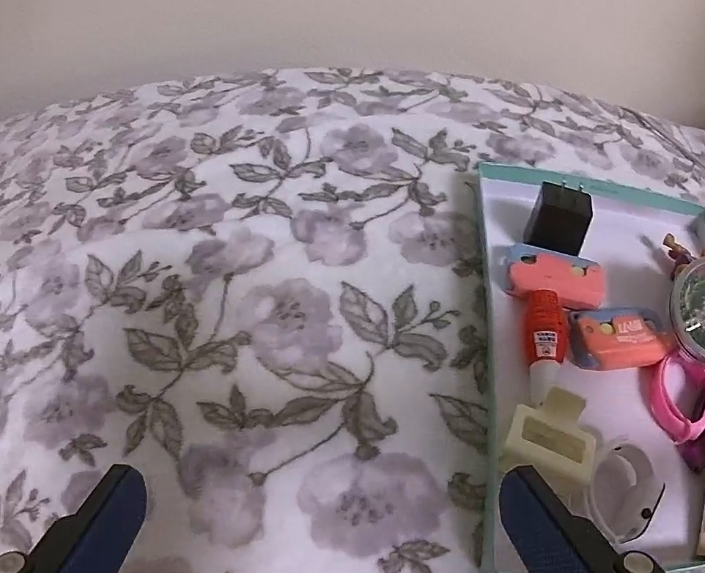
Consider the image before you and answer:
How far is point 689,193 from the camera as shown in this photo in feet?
1.231

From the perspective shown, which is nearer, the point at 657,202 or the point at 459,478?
the point at 459,478

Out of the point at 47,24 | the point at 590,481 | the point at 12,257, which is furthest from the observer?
the point at 47,24

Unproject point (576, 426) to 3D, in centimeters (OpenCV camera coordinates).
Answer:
(12.3, 7.2, 21.4)

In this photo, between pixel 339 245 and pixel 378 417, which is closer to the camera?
pixel 378 417

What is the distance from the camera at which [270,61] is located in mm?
541

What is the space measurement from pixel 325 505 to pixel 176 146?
0.389 metres

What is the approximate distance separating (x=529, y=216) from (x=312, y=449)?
247mm

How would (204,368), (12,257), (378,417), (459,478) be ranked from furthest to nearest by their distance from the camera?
(12,257), (204,368), (378,417), (459,478)

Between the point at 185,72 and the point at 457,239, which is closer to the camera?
the point at 457,239

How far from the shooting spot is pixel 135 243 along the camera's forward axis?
1.134 ft

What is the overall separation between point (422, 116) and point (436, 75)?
0.395ft

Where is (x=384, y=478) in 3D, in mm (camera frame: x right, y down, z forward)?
(18, 103, 227)

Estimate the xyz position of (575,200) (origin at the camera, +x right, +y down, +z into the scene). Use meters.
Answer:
(0.155, -0.063, 0.283)

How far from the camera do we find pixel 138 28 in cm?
51.3

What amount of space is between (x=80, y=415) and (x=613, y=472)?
13.40 inches

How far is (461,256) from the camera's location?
1.059ft

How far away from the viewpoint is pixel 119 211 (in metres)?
0.382

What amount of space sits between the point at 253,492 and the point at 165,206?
0.268 meters

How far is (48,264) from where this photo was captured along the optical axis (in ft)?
1.110

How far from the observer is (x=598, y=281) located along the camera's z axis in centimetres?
27.5

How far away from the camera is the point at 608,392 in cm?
24.7

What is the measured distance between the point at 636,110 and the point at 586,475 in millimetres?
524
